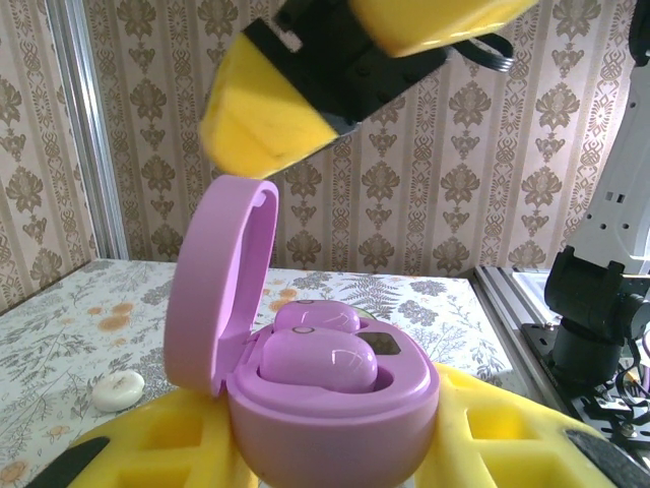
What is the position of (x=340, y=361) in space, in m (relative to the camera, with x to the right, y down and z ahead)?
(0.002, 0.019, 0.066)

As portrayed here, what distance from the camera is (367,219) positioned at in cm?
74.0

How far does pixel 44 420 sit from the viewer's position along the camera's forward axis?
1.276 feet

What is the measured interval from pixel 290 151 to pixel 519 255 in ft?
2.265

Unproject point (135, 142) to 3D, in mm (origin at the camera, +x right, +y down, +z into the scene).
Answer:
(-362, -191, 737)

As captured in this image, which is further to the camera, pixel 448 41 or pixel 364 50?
pixel 364 50

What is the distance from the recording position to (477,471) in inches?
2.10

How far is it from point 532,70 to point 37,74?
0.795 meters

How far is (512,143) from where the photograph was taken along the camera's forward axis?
669 mm

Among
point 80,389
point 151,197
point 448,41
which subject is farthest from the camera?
point 151,197

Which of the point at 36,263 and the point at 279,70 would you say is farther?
the point at 36,263

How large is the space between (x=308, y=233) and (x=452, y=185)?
279 mm

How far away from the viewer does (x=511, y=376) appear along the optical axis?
18.02 inches

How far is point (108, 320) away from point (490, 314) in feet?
1.837

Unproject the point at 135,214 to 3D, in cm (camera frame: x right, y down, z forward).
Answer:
(-38.7, -6.2, 79.1)

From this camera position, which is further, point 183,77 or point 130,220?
point 130,220

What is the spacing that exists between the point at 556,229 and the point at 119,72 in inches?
32.71

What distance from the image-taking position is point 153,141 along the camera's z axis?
2.404 feet

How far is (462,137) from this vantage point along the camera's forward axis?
0.674 meters

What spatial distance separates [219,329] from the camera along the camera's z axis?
6.0cm

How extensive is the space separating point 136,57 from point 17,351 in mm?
501

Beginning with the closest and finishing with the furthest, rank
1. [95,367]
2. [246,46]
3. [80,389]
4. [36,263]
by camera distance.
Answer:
[246,46] < [80,389] < [95,367] < [36,263]

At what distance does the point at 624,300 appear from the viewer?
37.6cm
